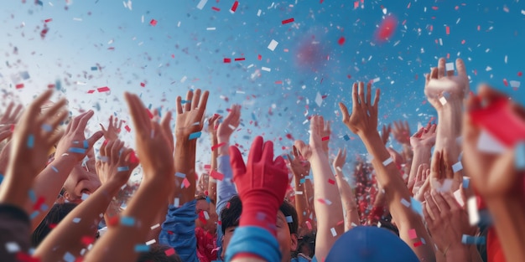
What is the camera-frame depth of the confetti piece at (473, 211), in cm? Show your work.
Edges: (471, 196), (475, 225)
True span across the view ≈ 9.4 cm
Span in the image = sqrt((475 - 471)^2 + (225 - 196)^2) = 29 px
Focal length ≈ 400 px
Distance = focal length * true span / span in the image = 400 * 9.4 / 29 = 129.7 cm
